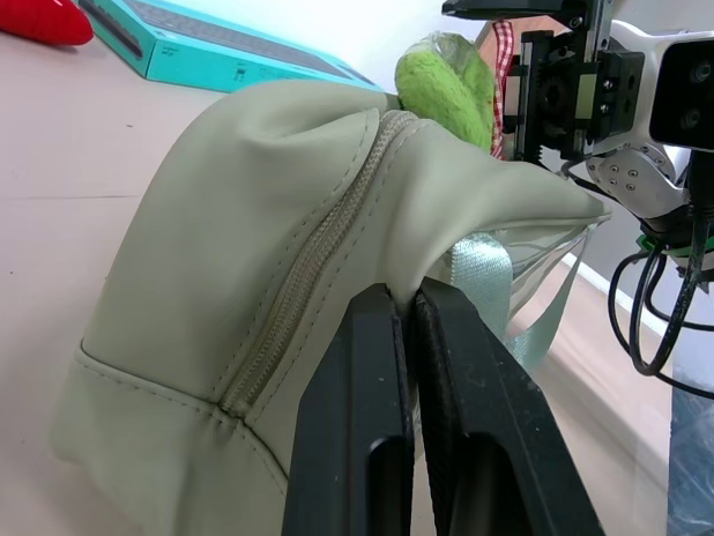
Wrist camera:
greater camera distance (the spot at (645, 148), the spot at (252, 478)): spot at (645, 148)
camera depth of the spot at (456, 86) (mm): 145
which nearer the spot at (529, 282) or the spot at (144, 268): spot at (144, 268)
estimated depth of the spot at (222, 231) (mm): 113
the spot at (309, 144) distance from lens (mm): 106
